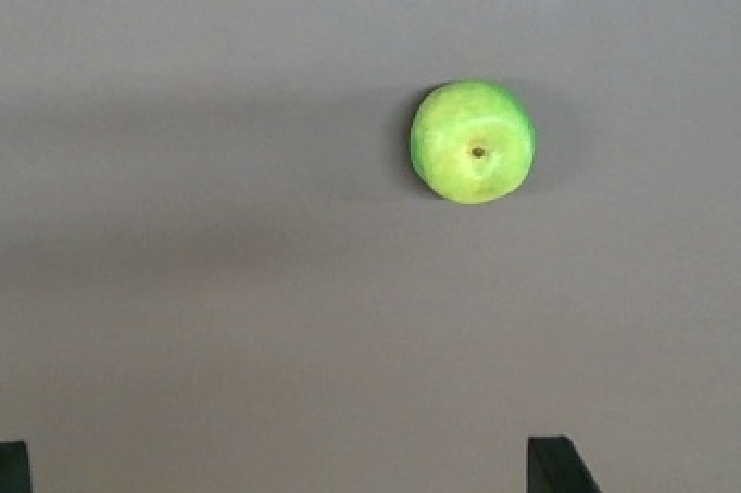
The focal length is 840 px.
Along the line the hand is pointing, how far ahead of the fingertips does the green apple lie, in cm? 37.8 cm.
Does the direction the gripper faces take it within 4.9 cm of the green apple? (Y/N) N.
